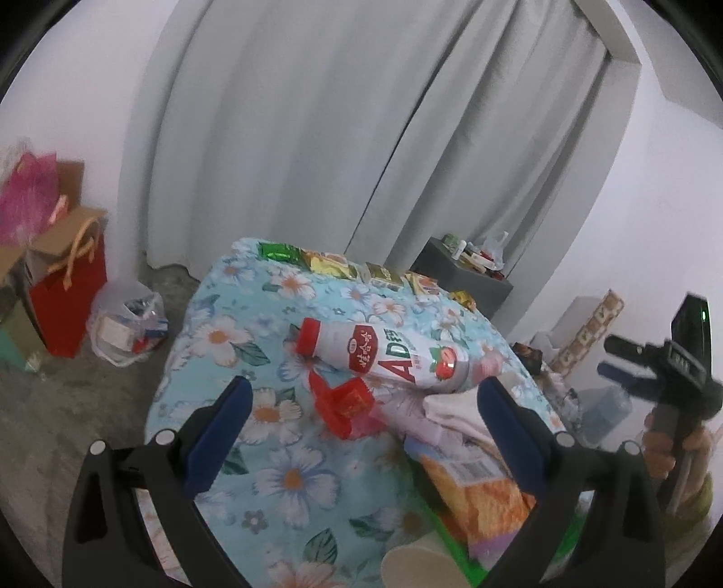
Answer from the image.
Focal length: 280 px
1. Depth check: which is nearer the camera, the orange snack bag at column 487, row 494 or the floral-clothed table at column 279, row 479?
Options: the orange snack bag | the floral-clothed table
the orange snack bag
2. Camera-to-spot at column 300, row 215 range?
Options: 2206 millimetres | 1048 millimetres
1048 millimetres
3. In terms of distance from the camera, does the red cap at column 308, row 337 exceed the plastic bag at column 127, row 324?
Options: Yes | No
No
4. I need to know: is the red wrapper at column 346, row 403 nearer the camera than the spot at column 349, row 212 is?
Options: No | Yes
Yes
5. Distance from camera: which is greater, the spot at column 288, row 309 or the spot at column 293, row 107?
Options: the spot at column 288, row 309 | the spot at column 293, row 107
the spot at column 293, row 107
6. What is the distance between the camera and the spot at column 378, row 379?
Options: 92 millimetres | 169 millimetres | 310 millimetres | 572 millimetres
310 millimetres
